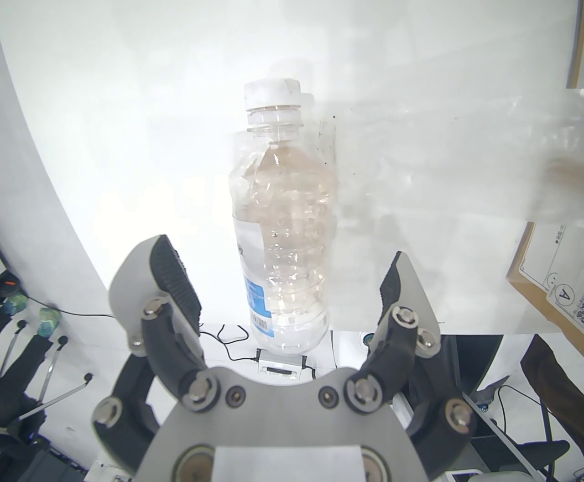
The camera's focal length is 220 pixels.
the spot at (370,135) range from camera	14.5 centimetres
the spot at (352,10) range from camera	11.3 centimetres
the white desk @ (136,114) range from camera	15.3 centimetres
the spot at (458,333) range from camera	22.3 centimetres
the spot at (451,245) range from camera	17.7 centimetres
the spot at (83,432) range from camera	208.3 centimetres
